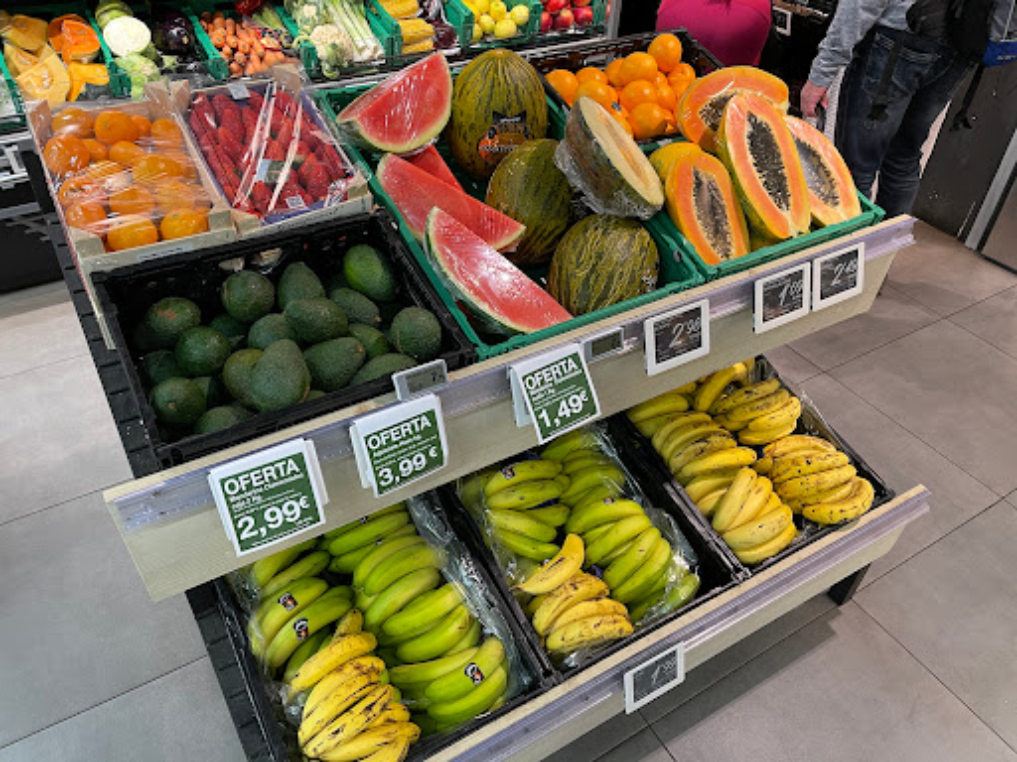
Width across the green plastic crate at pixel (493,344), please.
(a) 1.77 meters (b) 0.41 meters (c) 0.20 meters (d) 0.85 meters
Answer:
b
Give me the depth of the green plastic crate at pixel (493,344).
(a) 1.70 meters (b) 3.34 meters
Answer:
a
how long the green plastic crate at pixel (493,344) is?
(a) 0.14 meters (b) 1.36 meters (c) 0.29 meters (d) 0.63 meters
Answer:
d
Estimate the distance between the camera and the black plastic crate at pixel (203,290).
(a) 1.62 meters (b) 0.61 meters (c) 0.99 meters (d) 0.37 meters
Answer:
a
